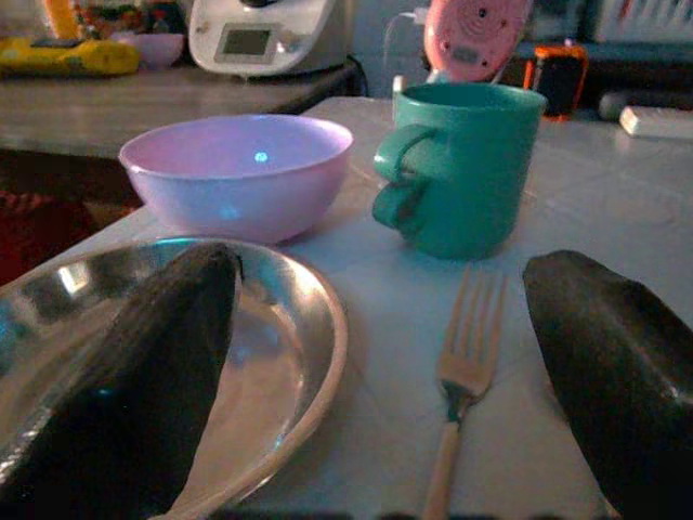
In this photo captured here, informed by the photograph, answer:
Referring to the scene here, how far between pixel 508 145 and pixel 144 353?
0.201 metres

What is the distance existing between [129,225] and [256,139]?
10.9cm

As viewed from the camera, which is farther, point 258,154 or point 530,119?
point 258,154

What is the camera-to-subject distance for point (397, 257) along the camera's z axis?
0.869 feet

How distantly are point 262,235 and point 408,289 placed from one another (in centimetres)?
8.7

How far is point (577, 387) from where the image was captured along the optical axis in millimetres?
78

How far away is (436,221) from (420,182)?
0.025 meters

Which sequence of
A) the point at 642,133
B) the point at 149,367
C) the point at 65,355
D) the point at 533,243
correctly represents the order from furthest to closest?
the point at 642,133 → the point at 533,243 → the point at 65,355 → the point at 149,367

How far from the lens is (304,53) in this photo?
0.761 m

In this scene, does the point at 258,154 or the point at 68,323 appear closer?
the point at 68,323

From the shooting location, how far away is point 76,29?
1.013 m

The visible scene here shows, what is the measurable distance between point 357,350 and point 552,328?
4.60 inches

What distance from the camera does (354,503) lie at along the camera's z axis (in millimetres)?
136

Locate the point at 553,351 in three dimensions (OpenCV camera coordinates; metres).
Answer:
(0.041, 0.019, 0.087)

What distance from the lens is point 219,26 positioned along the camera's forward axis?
2.695ft

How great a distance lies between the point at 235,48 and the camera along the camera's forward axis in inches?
31.54

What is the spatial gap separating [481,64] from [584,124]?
15.5cm

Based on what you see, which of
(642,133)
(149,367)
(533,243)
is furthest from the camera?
(642,133)

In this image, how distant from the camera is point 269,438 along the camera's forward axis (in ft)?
0.491

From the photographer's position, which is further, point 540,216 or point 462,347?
point 540,216

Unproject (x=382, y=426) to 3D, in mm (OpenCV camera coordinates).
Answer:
(13, 62, 161)

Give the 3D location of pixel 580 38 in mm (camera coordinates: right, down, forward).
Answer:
(326, -304, 610)

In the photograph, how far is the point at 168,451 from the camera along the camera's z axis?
0.066 metres
